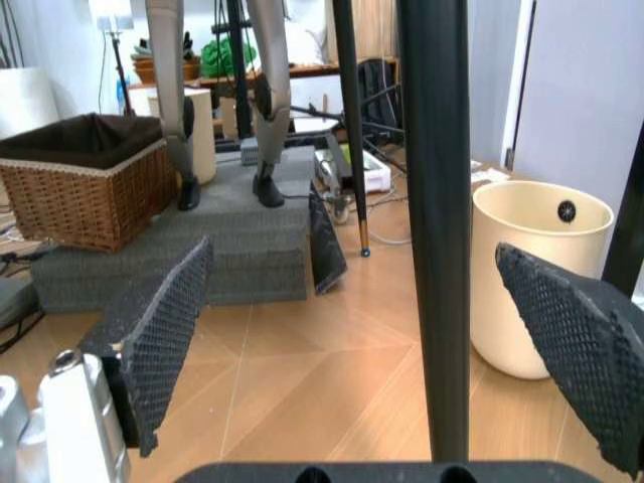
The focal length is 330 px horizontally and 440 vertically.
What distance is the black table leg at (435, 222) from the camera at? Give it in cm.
roughly 25.2 cm
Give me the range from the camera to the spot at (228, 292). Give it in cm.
roughly 87.3 cm
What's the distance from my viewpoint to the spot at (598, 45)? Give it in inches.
roughly 26.4 in
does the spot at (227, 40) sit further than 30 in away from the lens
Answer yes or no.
yes
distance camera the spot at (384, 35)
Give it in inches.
roughly 80.5 in
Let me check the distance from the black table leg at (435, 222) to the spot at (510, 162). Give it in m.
roughly 0.848 m
